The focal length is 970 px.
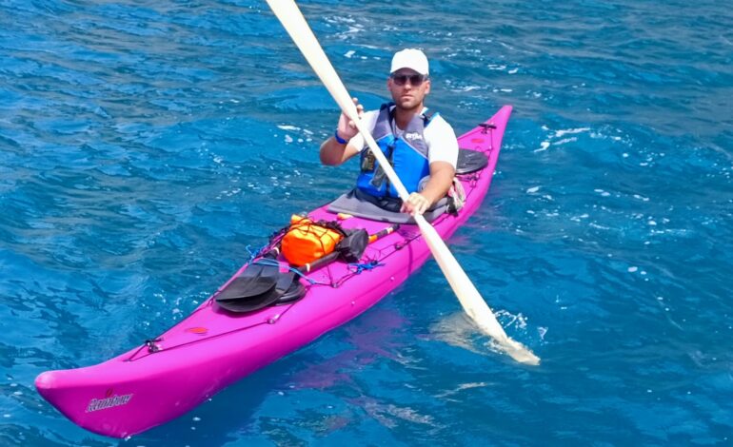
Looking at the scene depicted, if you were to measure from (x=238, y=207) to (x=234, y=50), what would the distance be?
175 inches

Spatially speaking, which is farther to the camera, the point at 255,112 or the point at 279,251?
the point at 255,112

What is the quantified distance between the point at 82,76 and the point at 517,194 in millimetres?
4915

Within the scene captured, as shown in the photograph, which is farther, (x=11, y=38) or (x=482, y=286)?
(x=11, y=38)

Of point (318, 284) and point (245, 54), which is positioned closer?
point (318, 284)

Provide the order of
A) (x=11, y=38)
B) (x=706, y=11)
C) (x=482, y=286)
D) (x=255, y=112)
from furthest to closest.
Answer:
(x=706, y=11) → (x=11, y=38) → (x=255, y=112) → (x=482, y=286)

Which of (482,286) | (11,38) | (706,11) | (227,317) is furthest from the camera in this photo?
(706,11)

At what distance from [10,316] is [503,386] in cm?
282

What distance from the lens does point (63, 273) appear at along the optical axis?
6039 millimetres

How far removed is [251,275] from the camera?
17.9 ft

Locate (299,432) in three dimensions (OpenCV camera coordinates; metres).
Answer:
(-0.33, 1.03, 4.77)

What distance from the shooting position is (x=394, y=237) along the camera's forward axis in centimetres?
625

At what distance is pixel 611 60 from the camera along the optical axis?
37.0ft

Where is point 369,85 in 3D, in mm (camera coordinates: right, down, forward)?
(36, -1492, 10414)

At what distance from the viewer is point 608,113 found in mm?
9672

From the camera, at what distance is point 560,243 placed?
6.85m

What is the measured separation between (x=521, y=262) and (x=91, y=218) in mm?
3030

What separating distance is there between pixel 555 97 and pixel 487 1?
13.0ft

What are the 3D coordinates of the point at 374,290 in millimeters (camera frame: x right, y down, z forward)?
(49, 409, 5887)

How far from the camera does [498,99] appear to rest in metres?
10.2

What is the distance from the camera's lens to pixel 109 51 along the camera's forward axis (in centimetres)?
1086

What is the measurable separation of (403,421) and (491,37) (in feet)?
26.7

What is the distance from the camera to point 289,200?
7438 millimetres
